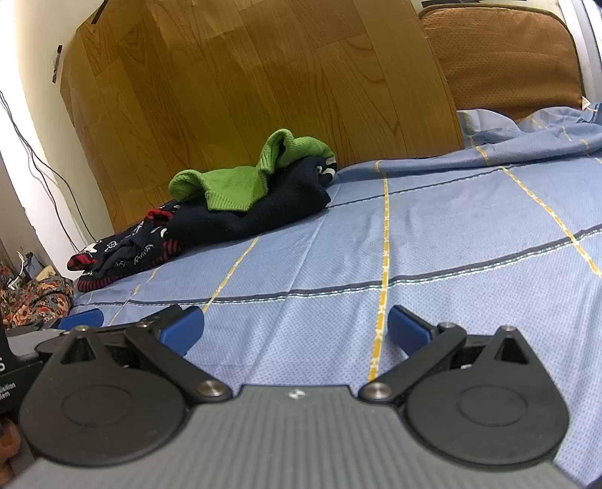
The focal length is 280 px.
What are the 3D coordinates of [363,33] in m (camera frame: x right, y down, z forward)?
(0.101, -0.303, 0.319)

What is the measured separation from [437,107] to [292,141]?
0.755 ft

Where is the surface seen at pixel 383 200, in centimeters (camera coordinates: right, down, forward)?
(9.7, -4.4, 29.3)

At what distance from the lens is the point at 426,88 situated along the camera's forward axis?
1.094 feet

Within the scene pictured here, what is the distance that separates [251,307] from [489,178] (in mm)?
274

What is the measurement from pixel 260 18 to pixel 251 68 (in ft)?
0.288

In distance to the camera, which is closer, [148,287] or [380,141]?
[148,287]

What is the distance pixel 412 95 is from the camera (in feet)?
1.136

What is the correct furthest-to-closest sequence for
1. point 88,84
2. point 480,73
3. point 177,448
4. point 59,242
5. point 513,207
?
1. point 59,242
2. point 88,84
3. point 480,73
4. point 513,207
5. point 177,448

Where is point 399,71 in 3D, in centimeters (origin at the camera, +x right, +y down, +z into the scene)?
(15.2, -24.7, 33.5)

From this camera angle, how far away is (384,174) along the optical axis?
0.356 metres

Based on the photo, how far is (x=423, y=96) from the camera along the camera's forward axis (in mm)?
341

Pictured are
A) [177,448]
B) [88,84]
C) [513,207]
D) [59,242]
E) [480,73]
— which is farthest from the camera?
[59,242]

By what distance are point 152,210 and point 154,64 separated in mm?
284

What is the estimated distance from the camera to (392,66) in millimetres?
334

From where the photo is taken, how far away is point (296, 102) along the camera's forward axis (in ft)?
1.308

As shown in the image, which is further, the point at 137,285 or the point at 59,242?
the point at 59,242

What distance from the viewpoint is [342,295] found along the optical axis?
185 mm

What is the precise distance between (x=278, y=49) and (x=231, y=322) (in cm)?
38.9

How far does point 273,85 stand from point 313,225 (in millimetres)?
251

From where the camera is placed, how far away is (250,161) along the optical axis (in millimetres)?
465

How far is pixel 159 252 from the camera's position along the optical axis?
1.180 feet

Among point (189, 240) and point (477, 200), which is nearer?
point (477, 200)
